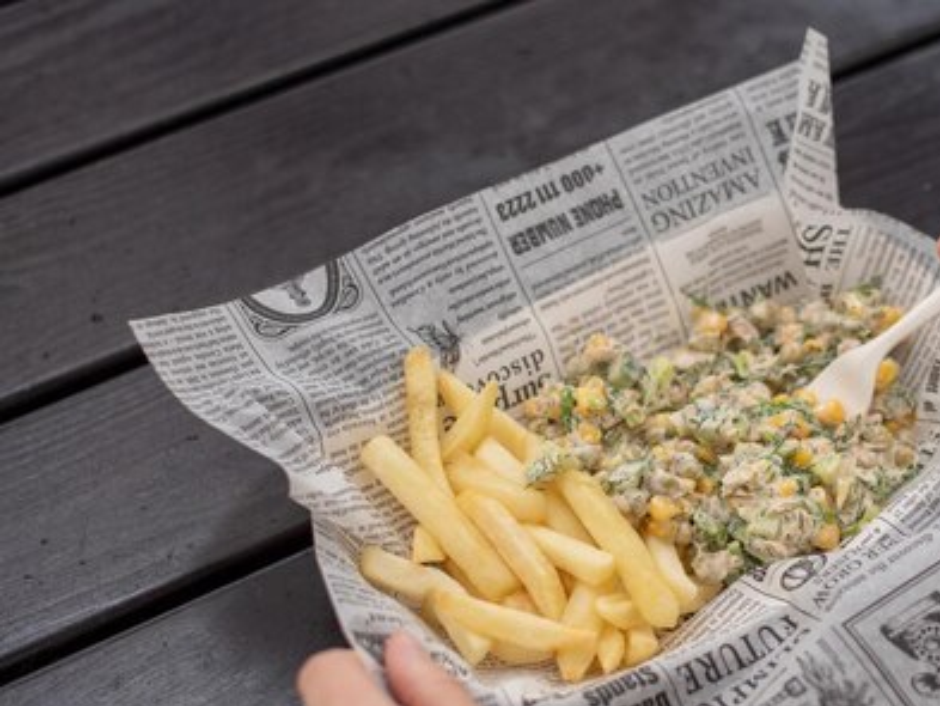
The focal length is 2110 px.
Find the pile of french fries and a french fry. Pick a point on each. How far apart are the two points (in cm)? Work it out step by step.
Pile of french fries: pixel (517, 542), depth ~ 79.2 cm
French fry: pixel (438, 518), depth ~ 79.4 cm
Difference across the image ~ 3.1 cm
Depth difference = 79.4 - 79.2 = 0.2 cm
Distance = sqrt(difference across the image**2 + depth difference**2) = sqrt(3.1**2 + 0.2**2) = 3.1 cm
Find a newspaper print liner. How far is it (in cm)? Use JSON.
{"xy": [785, 628], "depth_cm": 77.0}
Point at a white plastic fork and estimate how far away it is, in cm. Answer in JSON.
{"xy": [924, 312], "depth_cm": 85.7}
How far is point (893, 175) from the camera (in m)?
0.966
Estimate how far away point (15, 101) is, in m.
0.979
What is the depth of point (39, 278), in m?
0.919
